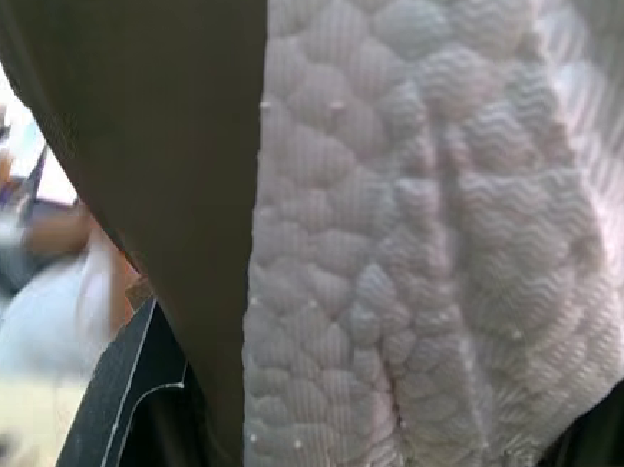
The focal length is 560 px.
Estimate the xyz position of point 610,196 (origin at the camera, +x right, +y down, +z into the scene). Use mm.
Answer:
(35, -4, 65)

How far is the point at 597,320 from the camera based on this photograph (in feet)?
0.21

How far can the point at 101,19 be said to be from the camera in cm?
6.9

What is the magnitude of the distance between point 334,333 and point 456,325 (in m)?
0.01

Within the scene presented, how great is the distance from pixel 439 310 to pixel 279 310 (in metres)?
0.02

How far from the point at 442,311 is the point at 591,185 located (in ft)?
0.07

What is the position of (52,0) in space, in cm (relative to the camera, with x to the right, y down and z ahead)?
(-3.3, -3.0, 7.0)

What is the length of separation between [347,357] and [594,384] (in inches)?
1.11

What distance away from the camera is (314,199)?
2.65 inches

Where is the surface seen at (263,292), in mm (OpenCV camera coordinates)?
(-6, 7, 64)

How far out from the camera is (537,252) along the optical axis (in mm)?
65

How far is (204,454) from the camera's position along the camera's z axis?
0.243ft

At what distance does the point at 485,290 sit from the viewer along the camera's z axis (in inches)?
2.52

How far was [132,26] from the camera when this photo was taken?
0.07 meters

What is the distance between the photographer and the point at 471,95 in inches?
2.42

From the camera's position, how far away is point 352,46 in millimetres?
62

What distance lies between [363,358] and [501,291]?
1.8cm
